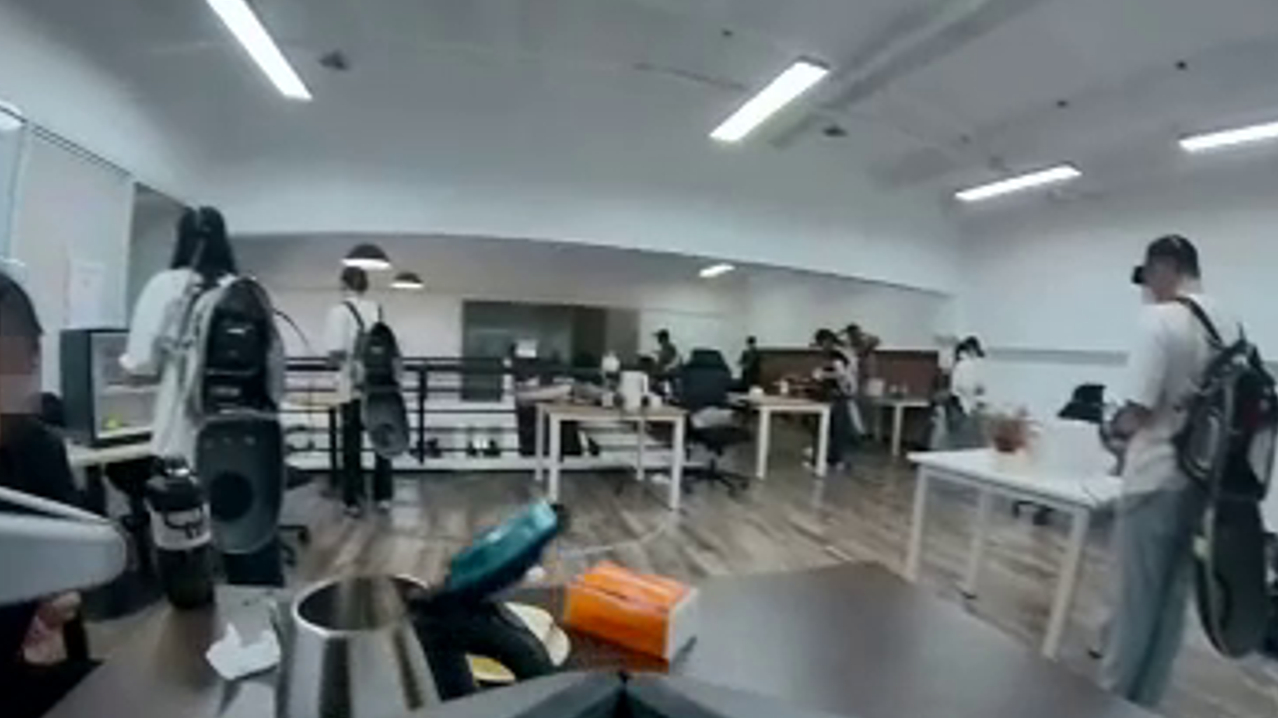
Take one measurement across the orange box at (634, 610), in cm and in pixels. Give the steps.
Actual size: about 14.9 cm
Edges: (568, 589), (694, 629)
Apparent size = sqrt((694 - 568)^2 + (629 - 589)^2) = 132 px
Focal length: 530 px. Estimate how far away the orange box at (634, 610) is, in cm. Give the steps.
Depth = focal length * actual size / apparent size = 530 * 14.9 / 132 = 59.8 cm
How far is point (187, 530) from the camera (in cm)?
50.9
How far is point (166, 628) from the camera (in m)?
0.467
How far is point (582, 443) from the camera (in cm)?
440.1
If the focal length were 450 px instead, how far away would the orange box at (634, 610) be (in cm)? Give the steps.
Depth = focal length * actual size / apparent size = 450 * 14.9 / 132 = 50.8 cm
